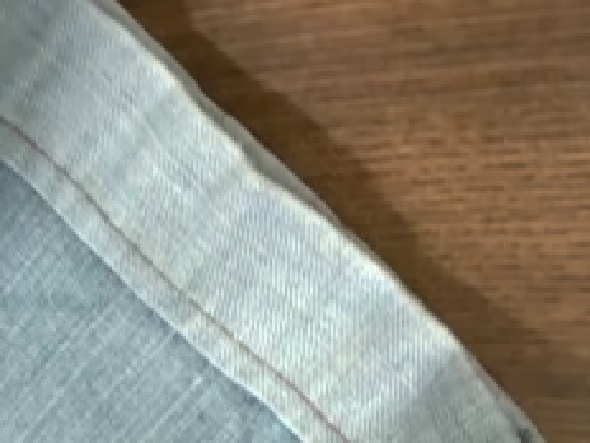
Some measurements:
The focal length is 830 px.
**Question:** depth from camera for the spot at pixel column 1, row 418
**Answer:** Approx. 16.5 centimeters

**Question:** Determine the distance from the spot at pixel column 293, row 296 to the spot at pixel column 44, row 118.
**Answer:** Approx. 5.5 centimeters

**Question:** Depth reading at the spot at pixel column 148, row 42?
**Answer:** Approx. 14.6 centimeters

